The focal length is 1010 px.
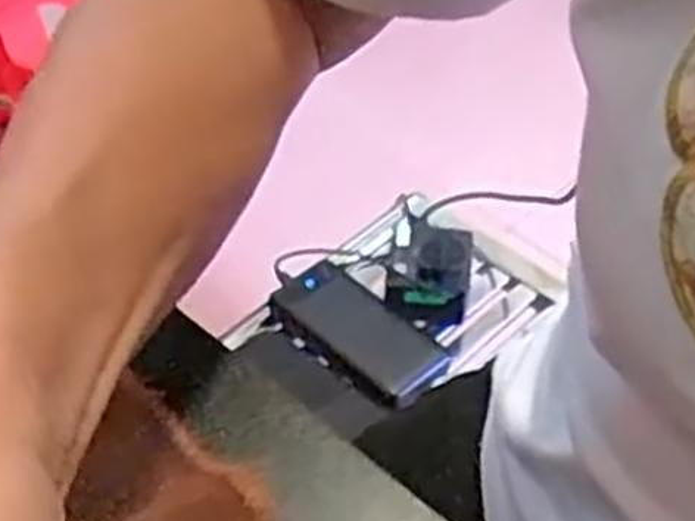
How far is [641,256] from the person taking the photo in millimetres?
253

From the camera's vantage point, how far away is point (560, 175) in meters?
1.06

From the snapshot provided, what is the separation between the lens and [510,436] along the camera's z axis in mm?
411

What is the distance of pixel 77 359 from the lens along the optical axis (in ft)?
0.66

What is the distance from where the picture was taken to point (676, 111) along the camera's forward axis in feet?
0.76

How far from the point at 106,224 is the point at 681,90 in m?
0.13

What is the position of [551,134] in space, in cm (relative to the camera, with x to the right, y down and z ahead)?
(20.5, -12.6, 105.0)

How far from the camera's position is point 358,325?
0.85 meters

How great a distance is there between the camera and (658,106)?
237 mm

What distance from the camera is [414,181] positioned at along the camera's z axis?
1012 mm

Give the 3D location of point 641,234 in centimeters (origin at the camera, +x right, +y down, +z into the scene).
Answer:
(7.0, -0.6, 25.0)

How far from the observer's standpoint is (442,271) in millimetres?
869

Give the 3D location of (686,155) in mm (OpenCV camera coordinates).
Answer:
(75, -23, 231)
